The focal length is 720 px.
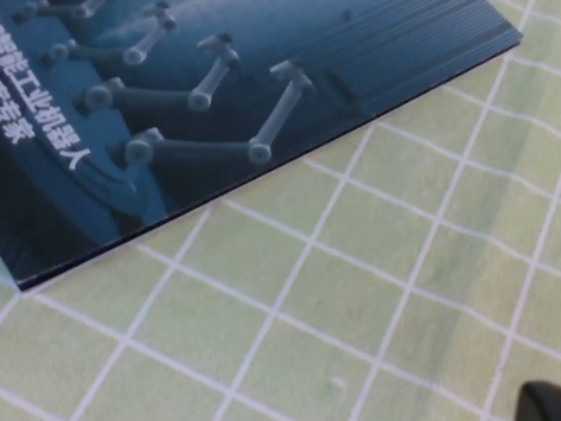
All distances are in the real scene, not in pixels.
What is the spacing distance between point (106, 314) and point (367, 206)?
128mm

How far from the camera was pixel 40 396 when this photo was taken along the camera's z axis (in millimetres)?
271

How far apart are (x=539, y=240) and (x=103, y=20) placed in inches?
9.36

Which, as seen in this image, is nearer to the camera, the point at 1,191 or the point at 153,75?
the point at 1,191

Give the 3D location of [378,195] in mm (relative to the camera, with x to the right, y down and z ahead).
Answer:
(47, -7, 342)

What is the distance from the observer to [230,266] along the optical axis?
0.311m

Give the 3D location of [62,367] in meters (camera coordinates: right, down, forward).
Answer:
(-0.084, 0.061, 0.278)

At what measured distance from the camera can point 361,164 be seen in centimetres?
35.0

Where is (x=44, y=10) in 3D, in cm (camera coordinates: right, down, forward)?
(-11.7, -9.9, 36.4)

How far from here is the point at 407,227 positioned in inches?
13.15

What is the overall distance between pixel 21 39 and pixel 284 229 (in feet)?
0.517

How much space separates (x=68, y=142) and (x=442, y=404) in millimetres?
198

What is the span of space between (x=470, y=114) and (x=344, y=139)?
0.233 ft

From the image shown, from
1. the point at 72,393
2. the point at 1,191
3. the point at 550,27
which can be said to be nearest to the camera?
the point at 72,393

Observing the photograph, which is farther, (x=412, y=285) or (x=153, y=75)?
(x=153, y=75)

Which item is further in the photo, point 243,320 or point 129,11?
point 129,11

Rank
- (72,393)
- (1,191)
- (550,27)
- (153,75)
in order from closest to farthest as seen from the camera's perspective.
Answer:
(72,393), (1,191), (153,75), (550,27)

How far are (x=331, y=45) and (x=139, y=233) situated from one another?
0.487 ft

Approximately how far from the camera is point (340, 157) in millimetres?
351

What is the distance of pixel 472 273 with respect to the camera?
0.325 meters

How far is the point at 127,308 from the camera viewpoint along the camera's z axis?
0.294 metres

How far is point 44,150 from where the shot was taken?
323mm

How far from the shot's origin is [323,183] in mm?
341
